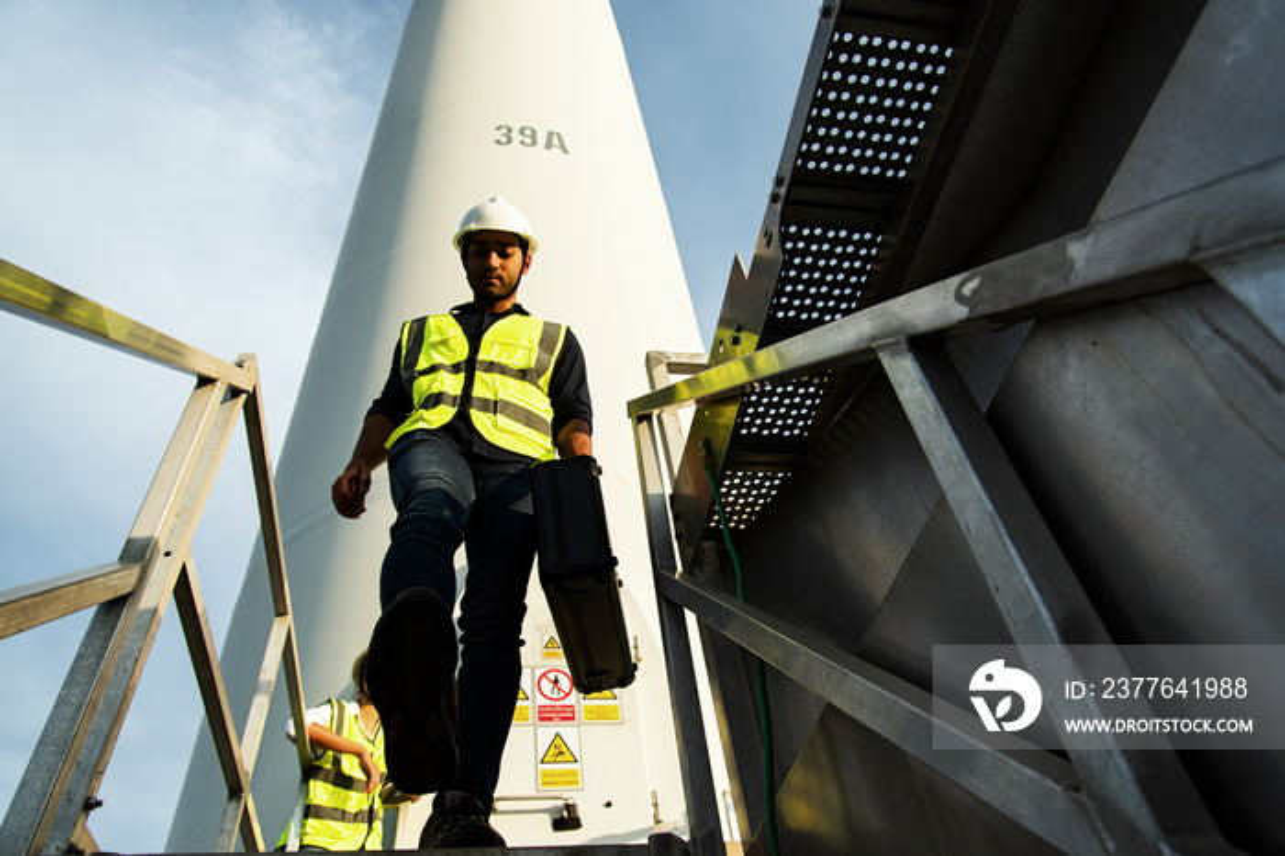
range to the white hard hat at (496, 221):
3.03 m.
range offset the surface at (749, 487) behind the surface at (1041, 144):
0.79 m.
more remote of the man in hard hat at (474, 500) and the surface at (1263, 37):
The man in hard hat at (474, 500).
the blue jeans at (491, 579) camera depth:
2.40 m.
